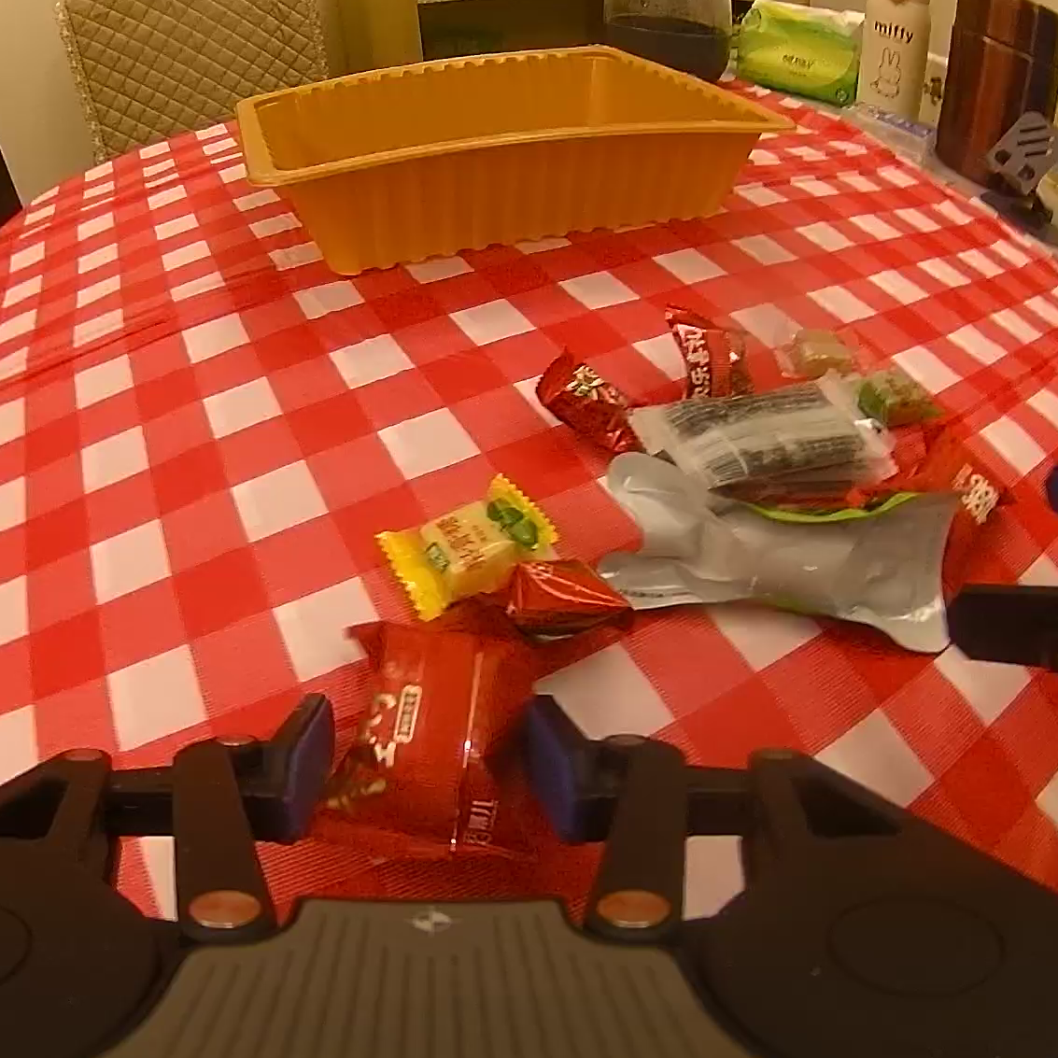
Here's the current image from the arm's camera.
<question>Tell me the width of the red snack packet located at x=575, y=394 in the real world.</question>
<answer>0.020 meters wide.</answer>
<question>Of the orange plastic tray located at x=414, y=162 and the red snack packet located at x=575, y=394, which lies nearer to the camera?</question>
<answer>The red snack packet is closest.</answer>
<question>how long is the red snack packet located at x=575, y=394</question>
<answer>I'd guess 0.038 meters.</answer>
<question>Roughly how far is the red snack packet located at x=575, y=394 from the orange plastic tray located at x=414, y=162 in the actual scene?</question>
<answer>I get 0.131 meters.</answer>
